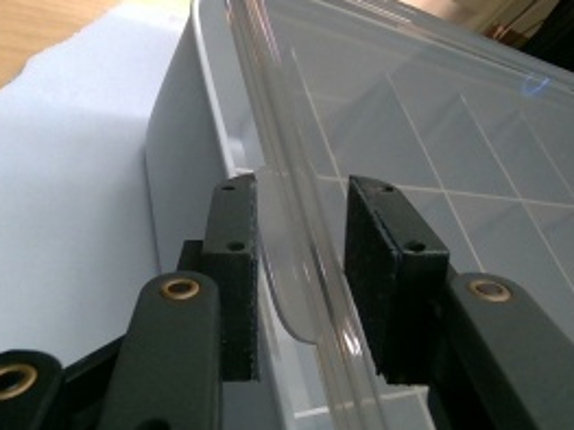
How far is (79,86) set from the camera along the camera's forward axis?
0.220m

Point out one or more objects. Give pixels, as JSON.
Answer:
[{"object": "clear lid", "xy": [470, 166]}]

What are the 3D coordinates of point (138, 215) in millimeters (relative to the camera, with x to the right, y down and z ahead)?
(-64, 0, 199)

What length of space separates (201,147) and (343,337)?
0.259 feet

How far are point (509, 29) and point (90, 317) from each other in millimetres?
1958

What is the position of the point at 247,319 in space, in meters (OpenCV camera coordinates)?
(-0.007, 0.019, 0.084)

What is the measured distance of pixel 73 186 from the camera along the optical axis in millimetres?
191

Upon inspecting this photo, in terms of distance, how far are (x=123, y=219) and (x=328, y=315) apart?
126mm

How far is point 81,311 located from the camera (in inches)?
6.56

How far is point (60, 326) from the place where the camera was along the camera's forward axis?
16.0 centimetres

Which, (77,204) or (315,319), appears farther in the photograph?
(77,204)

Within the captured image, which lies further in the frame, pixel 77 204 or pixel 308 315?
pixel 77 204

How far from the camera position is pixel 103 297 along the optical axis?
0.173 metres

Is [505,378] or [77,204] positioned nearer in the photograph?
[505,378]

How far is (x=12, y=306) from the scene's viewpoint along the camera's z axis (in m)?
0.156

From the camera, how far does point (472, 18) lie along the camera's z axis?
1867 millimetres

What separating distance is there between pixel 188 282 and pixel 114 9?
0.242 meters

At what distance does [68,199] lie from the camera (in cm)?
18.7
